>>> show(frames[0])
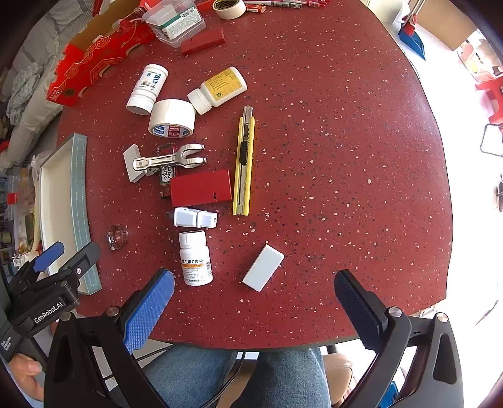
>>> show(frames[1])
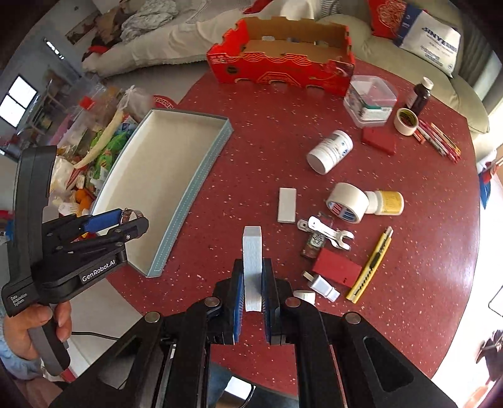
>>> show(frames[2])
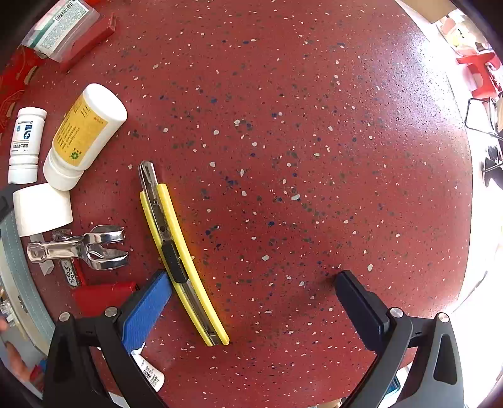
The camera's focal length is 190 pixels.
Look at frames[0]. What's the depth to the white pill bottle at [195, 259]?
7.5 inches
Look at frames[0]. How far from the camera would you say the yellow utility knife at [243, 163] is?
7.9 inches
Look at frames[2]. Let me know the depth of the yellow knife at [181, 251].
4.0 inches
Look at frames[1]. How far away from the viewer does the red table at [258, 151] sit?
12.2 inches
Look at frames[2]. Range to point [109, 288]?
3.9 inches
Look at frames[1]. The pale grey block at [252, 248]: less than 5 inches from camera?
yes
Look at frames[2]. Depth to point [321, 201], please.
4.0 inches
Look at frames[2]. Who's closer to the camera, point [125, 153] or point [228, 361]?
point [125, 153]
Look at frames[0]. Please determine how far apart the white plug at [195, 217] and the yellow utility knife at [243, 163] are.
3.0 inches
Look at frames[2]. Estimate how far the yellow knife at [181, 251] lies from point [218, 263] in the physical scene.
0.9 inches
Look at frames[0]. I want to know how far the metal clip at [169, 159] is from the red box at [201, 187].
1.9 inches
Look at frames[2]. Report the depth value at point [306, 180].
3.9 inches
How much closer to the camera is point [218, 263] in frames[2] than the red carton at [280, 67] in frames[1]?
7.3 inches
